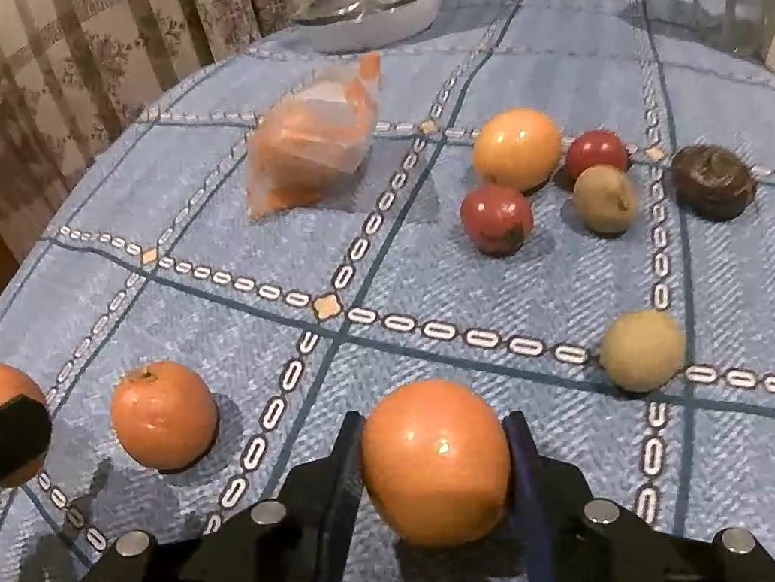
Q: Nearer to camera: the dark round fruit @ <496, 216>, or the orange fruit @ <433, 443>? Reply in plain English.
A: Between the dark round fruit @ <496, 216> and the orange fruit @ <433, 443>, the lens is nearest to the orange fruit.
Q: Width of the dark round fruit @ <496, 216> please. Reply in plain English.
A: The dark round fruit @ <496, 216> is roughly 2.8 cm across.
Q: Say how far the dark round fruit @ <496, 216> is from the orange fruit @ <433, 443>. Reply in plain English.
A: The straight-line distance between the dark round fruit @ <496, 216> and the orange fruit @ <433, 443> is 10.1 cm.
